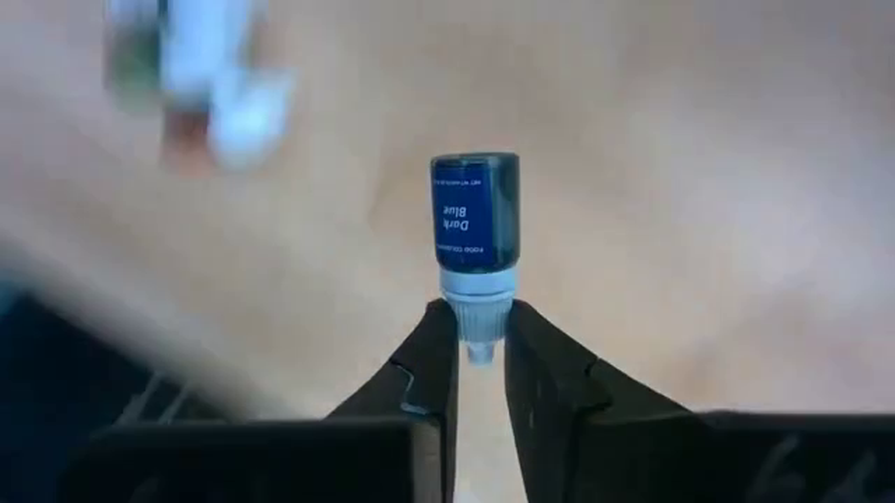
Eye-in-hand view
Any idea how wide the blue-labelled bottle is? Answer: ~1.6 cm
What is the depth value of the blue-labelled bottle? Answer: ~8.7 cm
